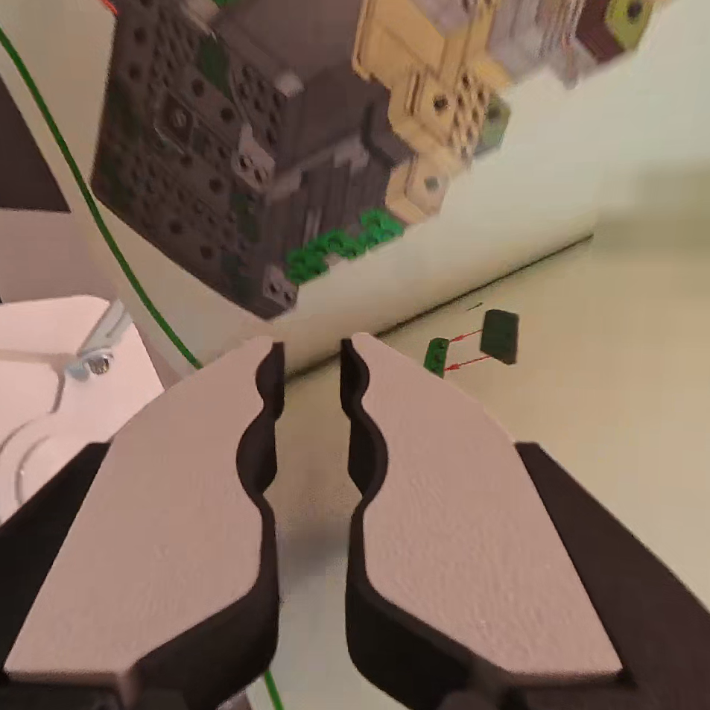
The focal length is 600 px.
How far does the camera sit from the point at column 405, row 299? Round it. 18 centimeters.
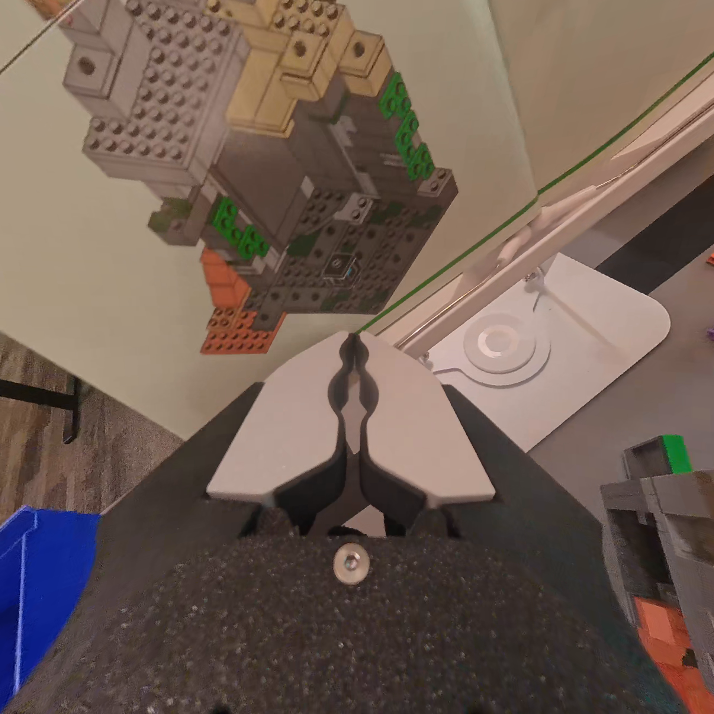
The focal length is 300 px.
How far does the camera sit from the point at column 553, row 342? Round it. 27 centimeters.
